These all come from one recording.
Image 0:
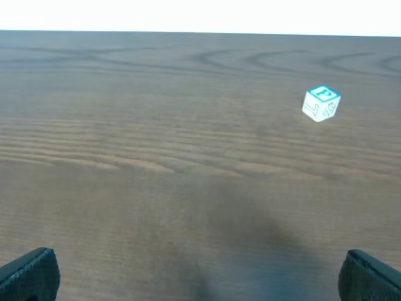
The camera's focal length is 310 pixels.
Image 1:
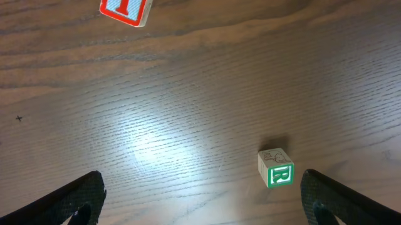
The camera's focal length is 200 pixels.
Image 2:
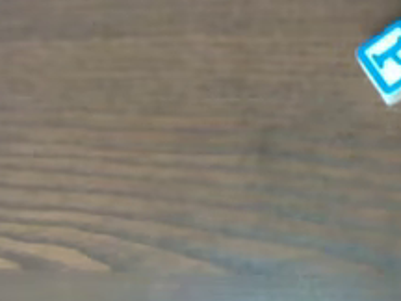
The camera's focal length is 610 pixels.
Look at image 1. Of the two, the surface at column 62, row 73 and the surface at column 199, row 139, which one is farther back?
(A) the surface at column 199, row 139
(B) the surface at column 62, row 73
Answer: (A)
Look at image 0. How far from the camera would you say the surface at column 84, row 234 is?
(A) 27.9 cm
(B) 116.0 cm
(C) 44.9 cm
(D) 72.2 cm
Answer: (A)
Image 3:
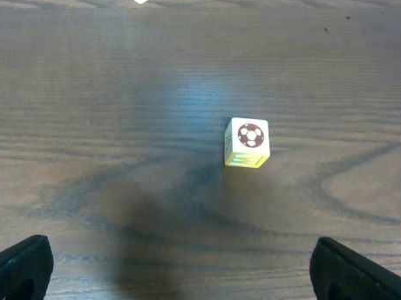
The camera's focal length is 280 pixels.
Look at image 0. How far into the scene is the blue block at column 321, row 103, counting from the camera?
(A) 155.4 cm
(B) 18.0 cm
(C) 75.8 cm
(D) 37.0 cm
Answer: (D)
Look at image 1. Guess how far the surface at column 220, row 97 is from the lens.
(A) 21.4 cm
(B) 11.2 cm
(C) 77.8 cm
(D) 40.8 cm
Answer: (A)
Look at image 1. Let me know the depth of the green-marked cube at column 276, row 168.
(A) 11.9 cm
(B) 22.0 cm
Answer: (B)
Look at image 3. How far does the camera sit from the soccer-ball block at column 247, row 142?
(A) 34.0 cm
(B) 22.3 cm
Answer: (B)
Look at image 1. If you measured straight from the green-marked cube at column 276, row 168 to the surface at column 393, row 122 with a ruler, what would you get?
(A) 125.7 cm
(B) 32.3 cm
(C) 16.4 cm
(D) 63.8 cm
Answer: (C)
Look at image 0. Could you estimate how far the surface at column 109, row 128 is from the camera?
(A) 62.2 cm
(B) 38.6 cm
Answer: (B)
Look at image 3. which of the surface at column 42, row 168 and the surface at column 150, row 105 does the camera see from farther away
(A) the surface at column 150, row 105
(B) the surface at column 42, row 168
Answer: (A)
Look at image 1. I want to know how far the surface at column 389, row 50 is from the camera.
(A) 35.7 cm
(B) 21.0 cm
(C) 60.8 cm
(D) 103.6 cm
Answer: (B)
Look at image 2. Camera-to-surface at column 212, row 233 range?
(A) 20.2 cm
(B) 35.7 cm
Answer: (B)
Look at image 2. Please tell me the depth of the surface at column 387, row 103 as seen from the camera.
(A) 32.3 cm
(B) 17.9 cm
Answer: (A)
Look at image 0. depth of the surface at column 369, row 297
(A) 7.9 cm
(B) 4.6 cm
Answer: (A)
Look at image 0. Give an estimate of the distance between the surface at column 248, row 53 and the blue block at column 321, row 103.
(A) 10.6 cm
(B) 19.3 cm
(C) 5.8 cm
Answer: (B)
